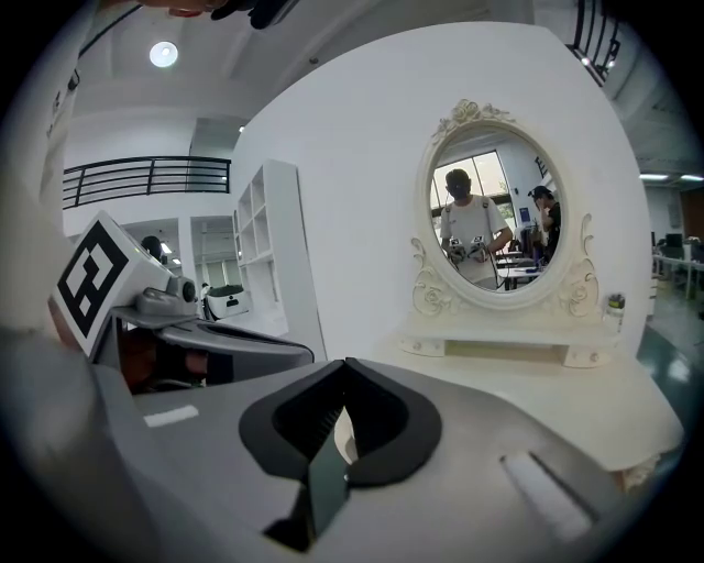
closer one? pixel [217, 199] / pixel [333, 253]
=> pixel [333, 253]
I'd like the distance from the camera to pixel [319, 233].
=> 103.6 centimetres
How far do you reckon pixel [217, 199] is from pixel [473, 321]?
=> 398.5 centimetres
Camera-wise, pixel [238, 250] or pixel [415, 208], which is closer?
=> pixel [415, 208]
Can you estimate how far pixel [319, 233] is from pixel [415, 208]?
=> 63.7 centimetres
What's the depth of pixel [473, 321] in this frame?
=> 49.2 centimetres
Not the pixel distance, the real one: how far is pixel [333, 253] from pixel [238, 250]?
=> 126.7 centimetres
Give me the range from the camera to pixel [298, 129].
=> 102.4 centimetres
